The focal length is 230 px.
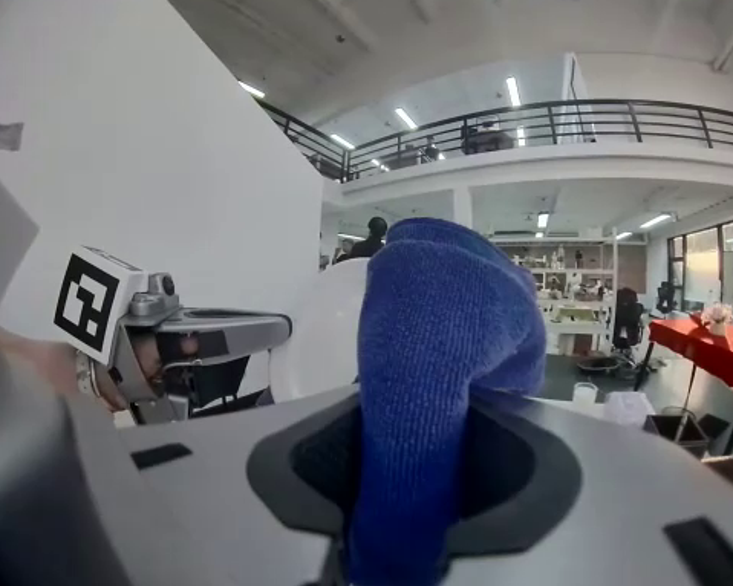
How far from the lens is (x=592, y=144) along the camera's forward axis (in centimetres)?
170.4

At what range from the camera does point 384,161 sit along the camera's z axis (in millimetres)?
4309

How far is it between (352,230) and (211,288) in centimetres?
594.8

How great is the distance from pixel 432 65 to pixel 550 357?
5618mm

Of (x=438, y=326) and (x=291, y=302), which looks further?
(x=291, y=302)

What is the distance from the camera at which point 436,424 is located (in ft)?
0.265

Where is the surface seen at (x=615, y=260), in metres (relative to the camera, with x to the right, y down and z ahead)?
(2.986, -0.331, 1.787)

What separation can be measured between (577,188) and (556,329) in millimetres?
2156

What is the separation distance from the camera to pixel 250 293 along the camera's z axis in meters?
1.804

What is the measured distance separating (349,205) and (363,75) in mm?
3173

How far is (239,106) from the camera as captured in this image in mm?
1469

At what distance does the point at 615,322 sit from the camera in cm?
204.1

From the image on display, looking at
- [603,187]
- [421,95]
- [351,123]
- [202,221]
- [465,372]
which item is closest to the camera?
[465,372]

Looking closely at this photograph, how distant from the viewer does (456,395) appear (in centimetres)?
8.0

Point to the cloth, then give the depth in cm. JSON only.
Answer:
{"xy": [439, 367], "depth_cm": 8.2}

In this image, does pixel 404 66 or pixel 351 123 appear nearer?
pixel 404 66

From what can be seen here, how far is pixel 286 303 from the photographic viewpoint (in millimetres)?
2088

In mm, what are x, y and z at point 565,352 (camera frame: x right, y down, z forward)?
(2661, 897, 2411)

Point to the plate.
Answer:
(322, 323)
